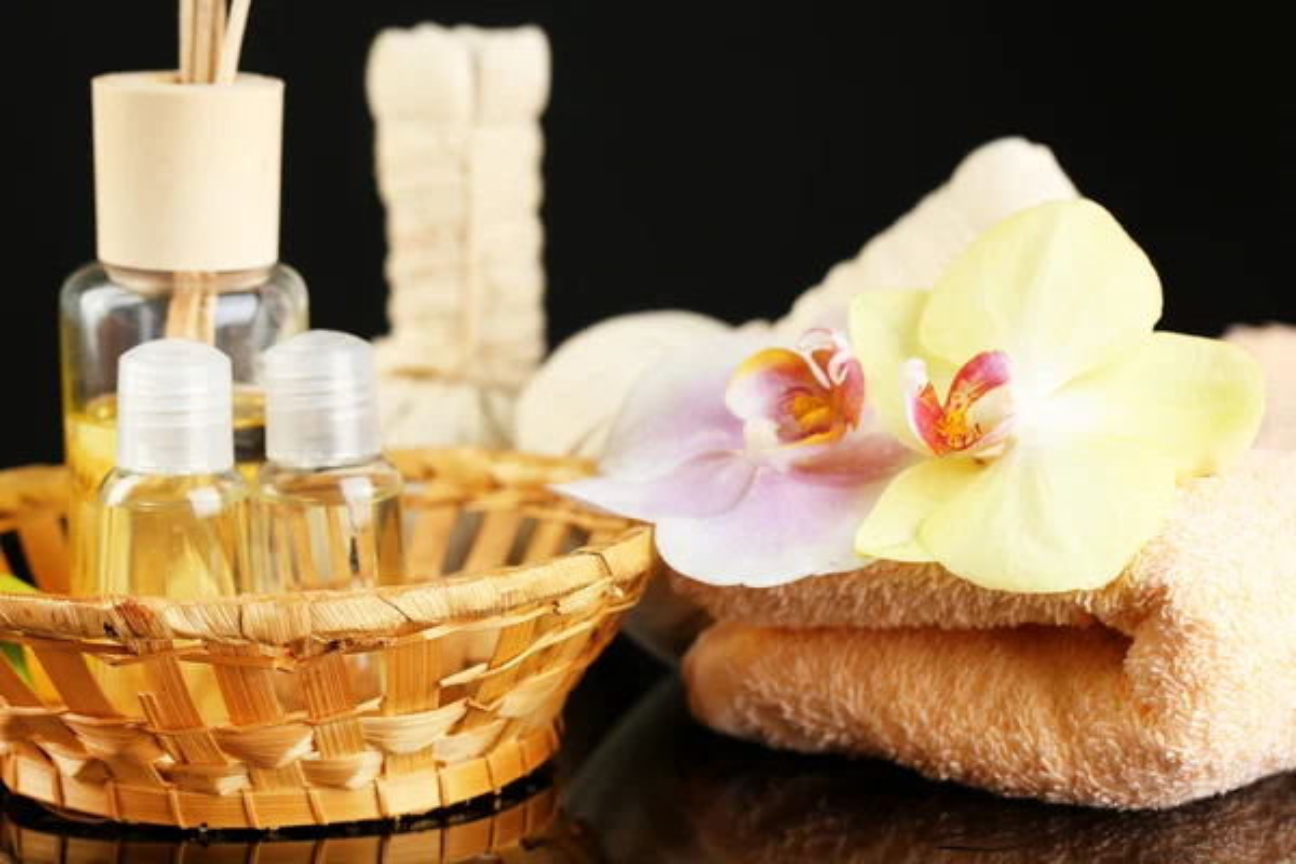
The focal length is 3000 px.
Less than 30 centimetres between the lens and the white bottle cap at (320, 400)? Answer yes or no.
No.
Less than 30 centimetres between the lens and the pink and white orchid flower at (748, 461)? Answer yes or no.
No.
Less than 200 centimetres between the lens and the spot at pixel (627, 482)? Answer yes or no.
Yes.
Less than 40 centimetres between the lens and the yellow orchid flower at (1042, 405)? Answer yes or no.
No.
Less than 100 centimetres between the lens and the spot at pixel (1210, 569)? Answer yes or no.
Yes.
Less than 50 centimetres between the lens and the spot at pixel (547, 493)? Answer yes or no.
No.
